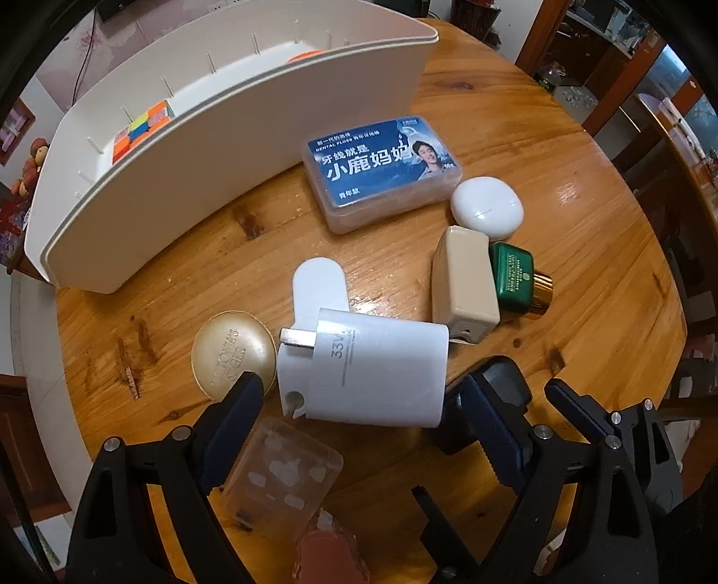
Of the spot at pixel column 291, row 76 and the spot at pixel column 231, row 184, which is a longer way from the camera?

The spot at pixel column 231, row 184

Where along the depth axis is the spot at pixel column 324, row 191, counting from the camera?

About 13.9 centimeters

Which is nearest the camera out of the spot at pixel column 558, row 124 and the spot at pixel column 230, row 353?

The spot at pixel column 230, row 353

